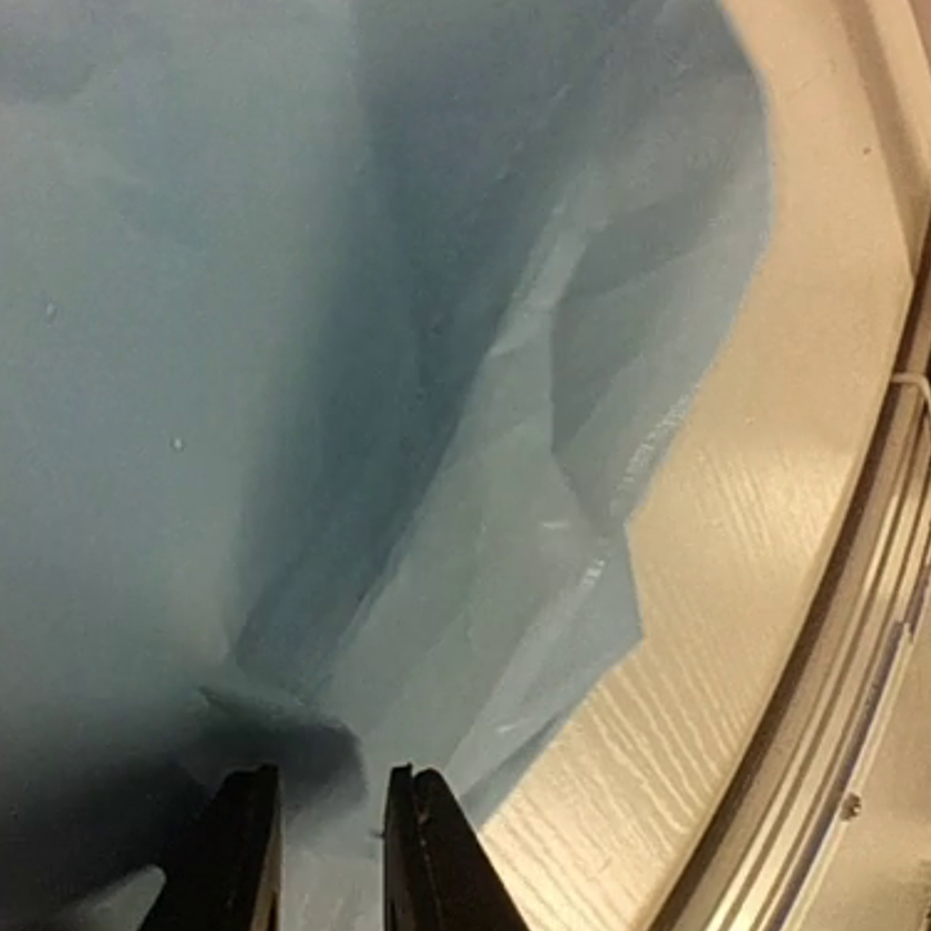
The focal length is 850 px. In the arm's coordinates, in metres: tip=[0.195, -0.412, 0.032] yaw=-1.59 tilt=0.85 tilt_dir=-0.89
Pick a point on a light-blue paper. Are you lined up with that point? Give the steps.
Light-blue paper: pixel (170, 237)
Where the gripper would land if lowered vertically: (346, 799)
Offset right in the picture ≈ -0.008 m
Offset up in the picture ≈ 0.072 m
Picture right, in the arm's axes = (cos(yaw), sin(yaw)) = (cos(-1.59), sin(-1.59)) = (-0.019, -1.000)
Picture up, in the arm's axes = (-sin(yaw), cos(yaw)) = (1.000, -0.019)
Move = offset right × picture right + offset up × picture up = -0.008 × (-0.019, -1.000) + 0.072 × (1.000, -0.019) = (0.072, 0.007) m
New position = tip + move = (0.195, -0.412) + (0.072, 0.007) = (0.267, -0.405) m
Length of the move = √(0.072² + 0.007²) = 0.072 m
Lined up (within 0.02 m)? 0.072 ≥ 0.02, so no
